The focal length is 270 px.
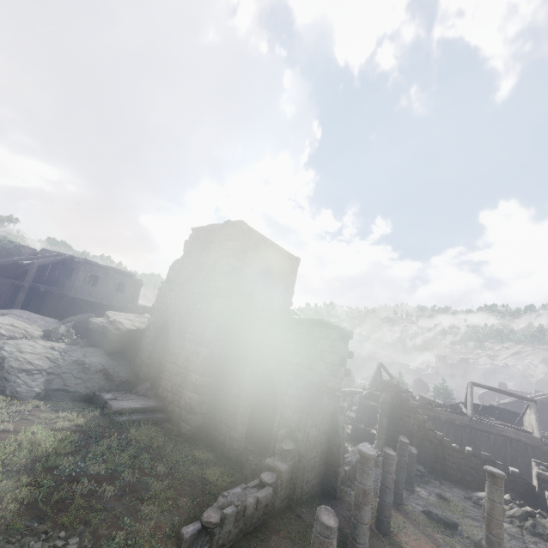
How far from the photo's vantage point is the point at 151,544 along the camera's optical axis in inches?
251

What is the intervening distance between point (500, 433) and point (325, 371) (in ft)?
77.5

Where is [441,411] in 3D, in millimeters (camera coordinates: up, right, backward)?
(-13028, 15686, -25799)

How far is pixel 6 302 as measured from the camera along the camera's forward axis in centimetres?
2195

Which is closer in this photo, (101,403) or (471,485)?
(101,403)

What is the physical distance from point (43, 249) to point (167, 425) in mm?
52132

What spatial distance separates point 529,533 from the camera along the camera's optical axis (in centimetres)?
1398

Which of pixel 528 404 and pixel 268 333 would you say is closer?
pixel 268 333

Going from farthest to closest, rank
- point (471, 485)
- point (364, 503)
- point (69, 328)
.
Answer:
point (471, 485) > point (69, 328) > point (364, 503)

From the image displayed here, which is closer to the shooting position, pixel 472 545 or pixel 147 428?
pixel 147 428

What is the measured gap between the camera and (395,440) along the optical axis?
21.8 meters

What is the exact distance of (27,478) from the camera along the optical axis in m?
6.76

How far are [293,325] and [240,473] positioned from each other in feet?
20.1

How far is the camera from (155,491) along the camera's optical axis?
7.96 m

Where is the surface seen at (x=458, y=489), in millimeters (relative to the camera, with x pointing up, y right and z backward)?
(-14252, 12151, -18106)

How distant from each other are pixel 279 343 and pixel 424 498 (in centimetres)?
1344

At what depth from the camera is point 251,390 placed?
1220cm

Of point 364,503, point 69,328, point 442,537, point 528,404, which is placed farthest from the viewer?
point 528,404

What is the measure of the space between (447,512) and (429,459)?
619cm

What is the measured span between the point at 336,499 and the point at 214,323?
9.23 metres

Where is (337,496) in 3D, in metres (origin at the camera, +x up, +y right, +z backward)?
(-9.56, 2.70, -11.76)

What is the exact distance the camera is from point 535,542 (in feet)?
43.8

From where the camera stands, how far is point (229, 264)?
45.3 ft
